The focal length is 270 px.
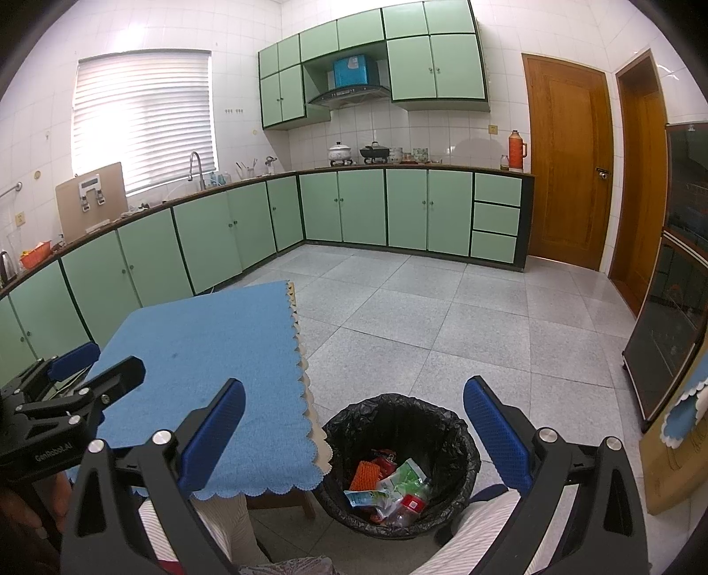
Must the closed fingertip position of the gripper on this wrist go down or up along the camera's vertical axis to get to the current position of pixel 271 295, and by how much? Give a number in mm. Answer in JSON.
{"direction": "up", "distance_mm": 51}

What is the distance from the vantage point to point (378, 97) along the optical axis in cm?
211.1

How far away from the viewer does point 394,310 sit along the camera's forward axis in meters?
1.53

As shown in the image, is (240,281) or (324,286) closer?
(324,286)

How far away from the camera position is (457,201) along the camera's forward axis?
1.89m

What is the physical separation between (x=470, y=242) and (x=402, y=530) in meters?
2.05

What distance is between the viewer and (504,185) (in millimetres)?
1644

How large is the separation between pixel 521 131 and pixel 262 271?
265.4cm

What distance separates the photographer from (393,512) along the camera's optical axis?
0.48m

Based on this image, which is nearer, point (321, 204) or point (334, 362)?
point (334, 362)

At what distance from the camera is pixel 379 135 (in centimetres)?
240.0

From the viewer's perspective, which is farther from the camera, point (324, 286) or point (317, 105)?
point (317, 105)

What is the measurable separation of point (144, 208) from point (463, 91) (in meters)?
2.50

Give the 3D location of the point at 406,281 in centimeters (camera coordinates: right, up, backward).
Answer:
(36.2, 14.1, -185.5)

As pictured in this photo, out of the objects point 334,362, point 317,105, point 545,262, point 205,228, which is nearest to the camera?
point 334,362

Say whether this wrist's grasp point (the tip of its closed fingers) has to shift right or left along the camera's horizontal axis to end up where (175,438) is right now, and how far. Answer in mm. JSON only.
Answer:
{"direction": "left", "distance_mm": 59}

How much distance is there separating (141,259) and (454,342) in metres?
1.91

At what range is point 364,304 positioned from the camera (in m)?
1.62

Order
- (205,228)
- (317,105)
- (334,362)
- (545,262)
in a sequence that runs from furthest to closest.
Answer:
(317,105), (545,262), (205,228), (334,362)

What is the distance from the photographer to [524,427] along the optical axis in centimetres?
7.4

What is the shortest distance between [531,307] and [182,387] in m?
1.75

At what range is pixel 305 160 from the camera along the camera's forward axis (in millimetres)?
2927

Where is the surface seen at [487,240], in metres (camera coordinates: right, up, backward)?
(1.040, 0.475, -1.911)

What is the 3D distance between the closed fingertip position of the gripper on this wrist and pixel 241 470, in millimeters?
262

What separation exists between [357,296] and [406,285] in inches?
13.61

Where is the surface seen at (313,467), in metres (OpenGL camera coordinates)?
(-0.048, -0.193, -0.272)

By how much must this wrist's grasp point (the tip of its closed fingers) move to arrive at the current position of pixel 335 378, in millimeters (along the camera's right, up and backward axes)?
(-81, -285, -971)
